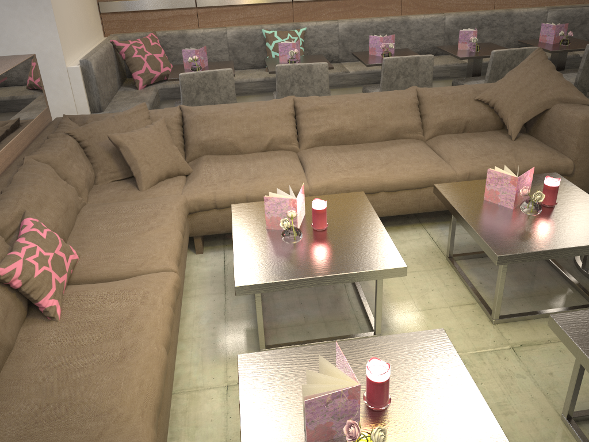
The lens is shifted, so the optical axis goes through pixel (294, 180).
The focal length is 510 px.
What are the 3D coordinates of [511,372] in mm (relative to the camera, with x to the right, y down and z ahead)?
(840, 743, 1972)

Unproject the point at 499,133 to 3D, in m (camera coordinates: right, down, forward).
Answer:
(1.28, -0.29, 3.18)

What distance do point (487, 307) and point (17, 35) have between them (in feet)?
11.1

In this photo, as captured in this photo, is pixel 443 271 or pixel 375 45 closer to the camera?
pixel 443 271

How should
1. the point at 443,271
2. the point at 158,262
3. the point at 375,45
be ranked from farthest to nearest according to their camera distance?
the point at 375,45 → the point at 443,271 → the point at 158,262

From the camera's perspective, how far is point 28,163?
2399 mm

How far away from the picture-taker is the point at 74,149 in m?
2.68

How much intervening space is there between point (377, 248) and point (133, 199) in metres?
1.31

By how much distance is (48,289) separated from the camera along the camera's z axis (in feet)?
5.79

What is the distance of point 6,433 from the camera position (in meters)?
1.36

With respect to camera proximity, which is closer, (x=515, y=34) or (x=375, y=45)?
(x=375, y=45)

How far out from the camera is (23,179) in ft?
7.34

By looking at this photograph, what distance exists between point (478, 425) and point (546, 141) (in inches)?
87.5

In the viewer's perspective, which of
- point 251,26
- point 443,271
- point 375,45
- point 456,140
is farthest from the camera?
point 251,26

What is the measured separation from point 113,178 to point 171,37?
229 cm

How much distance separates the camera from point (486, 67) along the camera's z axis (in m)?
4.76

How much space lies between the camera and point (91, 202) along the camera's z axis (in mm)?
2602

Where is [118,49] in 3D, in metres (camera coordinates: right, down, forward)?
(-1.49, -1.11, 4.31)

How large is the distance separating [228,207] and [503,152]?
1.59m

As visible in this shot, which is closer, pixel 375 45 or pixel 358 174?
pixel 358 174

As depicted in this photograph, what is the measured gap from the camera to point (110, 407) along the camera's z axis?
1406 millimetres

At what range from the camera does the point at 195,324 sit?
2303 mm

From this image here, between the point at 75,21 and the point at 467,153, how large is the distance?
3037 mm
